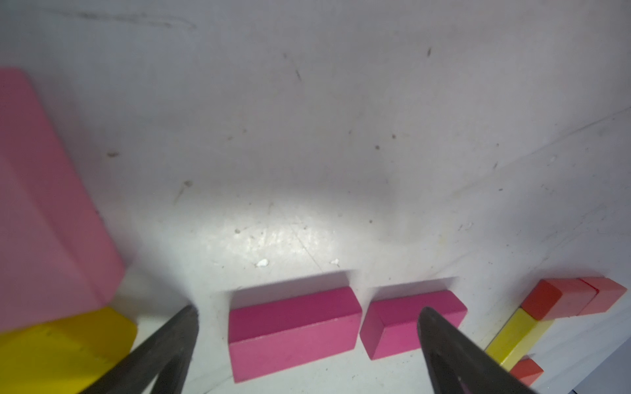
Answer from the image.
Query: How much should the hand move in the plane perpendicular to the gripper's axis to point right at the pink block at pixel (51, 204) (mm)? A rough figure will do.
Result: Left: 61 millimetres / up: 63 millimetres.
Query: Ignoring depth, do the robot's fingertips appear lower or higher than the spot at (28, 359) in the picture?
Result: Higher.
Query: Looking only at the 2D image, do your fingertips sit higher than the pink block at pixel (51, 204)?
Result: No.
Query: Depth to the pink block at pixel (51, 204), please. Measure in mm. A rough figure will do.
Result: 52 millimetres.
